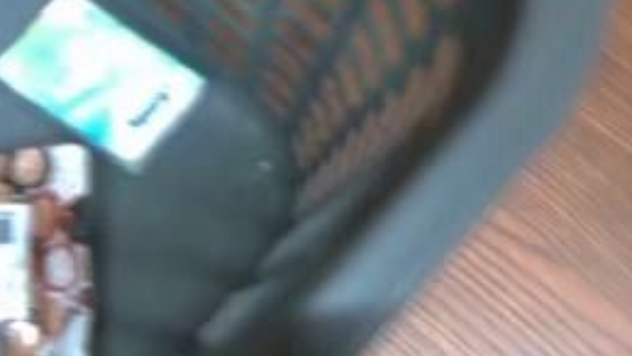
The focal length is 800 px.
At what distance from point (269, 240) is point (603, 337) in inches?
7.67

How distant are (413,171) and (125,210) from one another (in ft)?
0.864

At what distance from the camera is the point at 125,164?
0.411 m

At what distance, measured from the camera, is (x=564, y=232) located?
445 mm

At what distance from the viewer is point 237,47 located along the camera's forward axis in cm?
40.1

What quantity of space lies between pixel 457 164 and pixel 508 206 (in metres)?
0.292

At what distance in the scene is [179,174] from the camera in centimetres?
41.3

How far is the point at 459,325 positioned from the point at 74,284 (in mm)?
194

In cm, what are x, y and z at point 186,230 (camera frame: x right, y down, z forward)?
(-6.2, 2.5, 40.9)

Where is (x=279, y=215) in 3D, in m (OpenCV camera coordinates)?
(-0.017, 0.019, 0.416)

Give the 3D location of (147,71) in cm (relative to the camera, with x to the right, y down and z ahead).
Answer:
(-8.3, -5.4, 41.8)

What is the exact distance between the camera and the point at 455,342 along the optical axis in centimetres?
42.5

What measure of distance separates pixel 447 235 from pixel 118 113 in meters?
0.281

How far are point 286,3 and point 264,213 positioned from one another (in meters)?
0.124

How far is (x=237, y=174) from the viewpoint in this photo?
41.7 cm

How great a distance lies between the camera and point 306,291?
6.38 inches

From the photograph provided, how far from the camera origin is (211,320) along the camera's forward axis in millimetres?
403

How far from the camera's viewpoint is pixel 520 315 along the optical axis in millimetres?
432

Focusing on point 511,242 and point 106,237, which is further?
point 511,242
